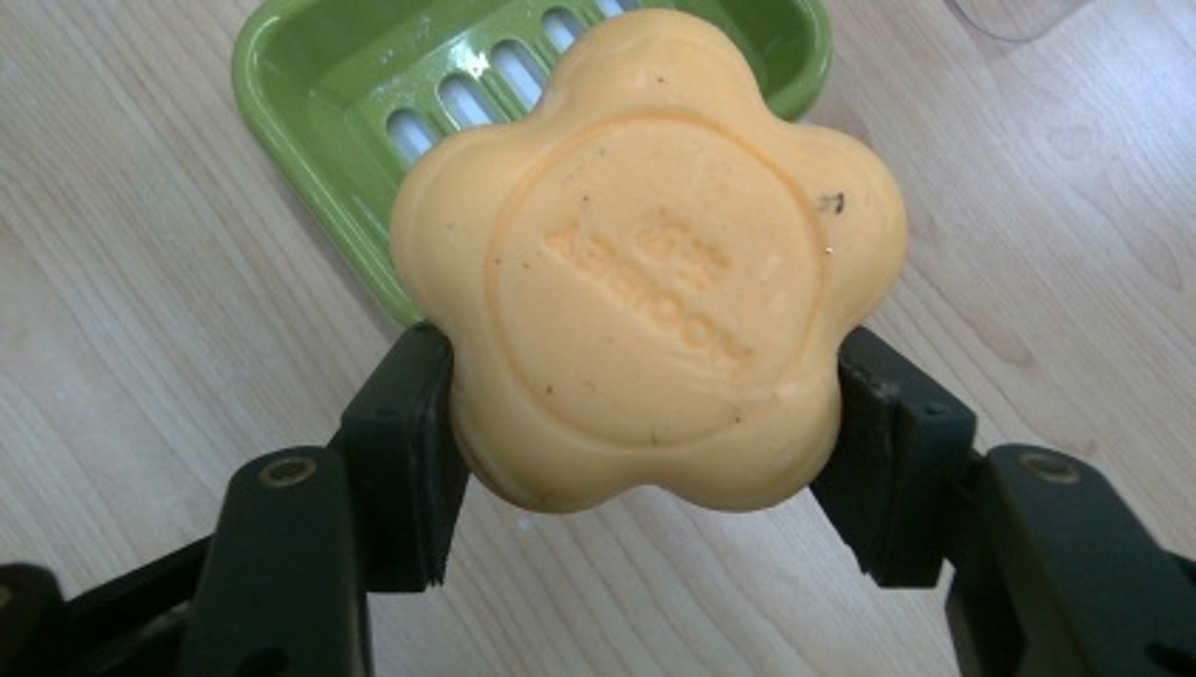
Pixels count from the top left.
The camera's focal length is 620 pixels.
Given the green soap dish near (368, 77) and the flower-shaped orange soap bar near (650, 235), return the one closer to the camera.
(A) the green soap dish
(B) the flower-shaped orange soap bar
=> B
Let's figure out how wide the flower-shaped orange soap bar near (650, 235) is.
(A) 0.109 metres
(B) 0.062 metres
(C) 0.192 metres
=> B
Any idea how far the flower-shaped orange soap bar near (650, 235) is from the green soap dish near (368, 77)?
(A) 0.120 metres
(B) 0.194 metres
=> A
